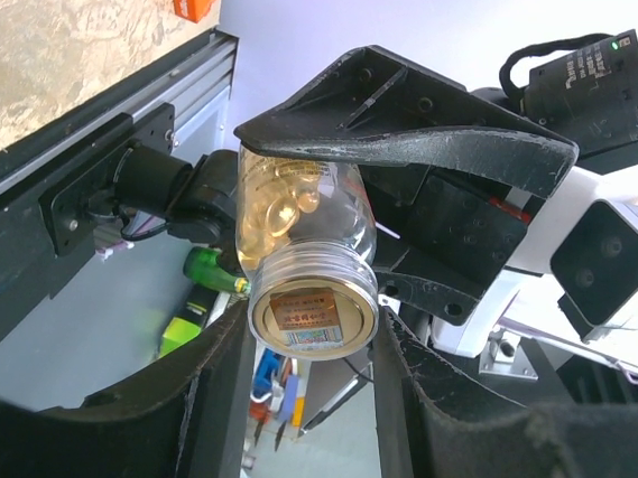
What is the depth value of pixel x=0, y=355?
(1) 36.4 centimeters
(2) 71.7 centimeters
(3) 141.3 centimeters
(1) 36.4 centimeters
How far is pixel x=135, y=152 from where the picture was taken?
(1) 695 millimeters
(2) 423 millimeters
(2) 423 millimeters
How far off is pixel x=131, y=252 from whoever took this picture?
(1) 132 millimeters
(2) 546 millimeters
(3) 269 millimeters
(2) 546 millimeters
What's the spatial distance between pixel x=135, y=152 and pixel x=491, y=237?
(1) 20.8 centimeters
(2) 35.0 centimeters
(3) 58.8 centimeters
(2) 35.0 centimeters
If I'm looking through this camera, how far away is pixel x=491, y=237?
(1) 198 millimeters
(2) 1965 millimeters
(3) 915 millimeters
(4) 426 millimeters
(1) 198 millimeters
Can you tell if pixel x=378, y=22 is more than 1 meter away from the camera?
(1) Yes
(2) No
(2) No
